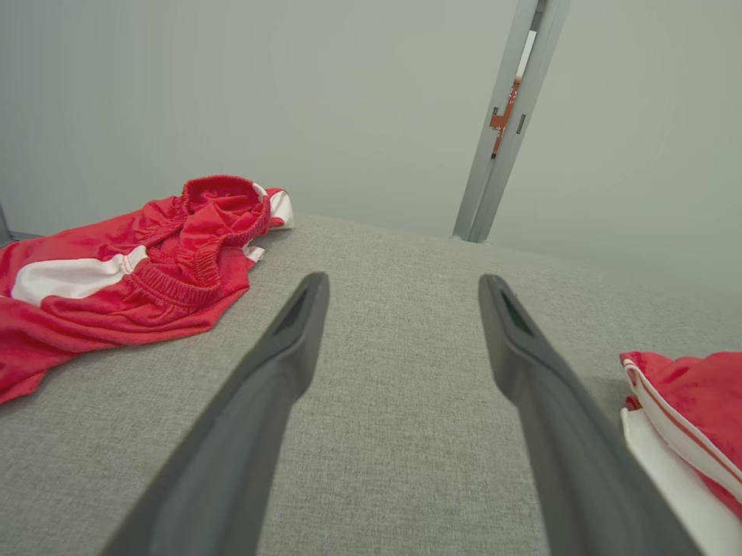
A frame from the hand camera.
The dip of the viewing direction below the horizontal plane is 35°.
